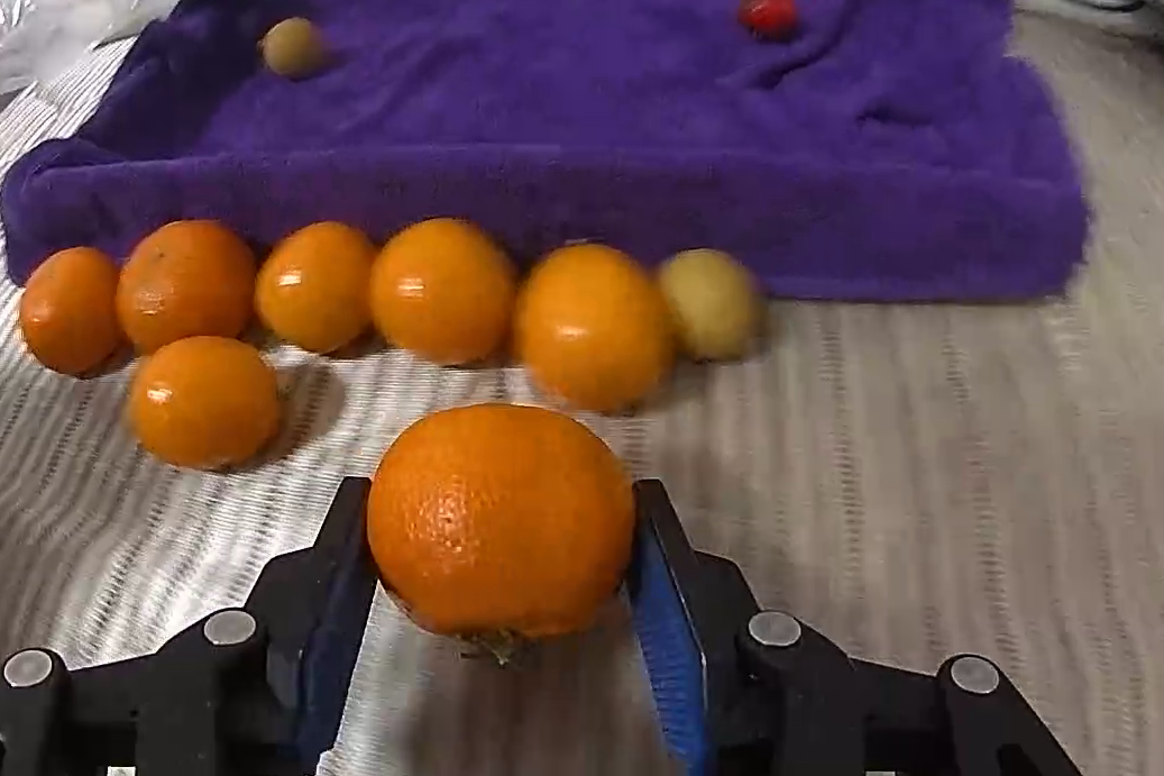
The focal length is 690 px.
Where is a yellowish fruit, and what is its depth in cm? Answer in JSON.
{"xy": [708, 304], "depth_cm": 14.6}
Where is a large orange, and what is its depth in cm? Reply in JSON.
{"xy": [501, 523], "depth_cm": 9.5}
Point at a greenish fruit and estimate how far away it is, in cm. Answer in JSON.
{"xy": [293, 48], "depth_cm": 26.9}
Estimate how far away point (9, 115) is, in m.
0.372
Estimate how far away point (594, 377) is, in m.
0.140
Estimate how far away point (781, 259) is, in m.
0.156
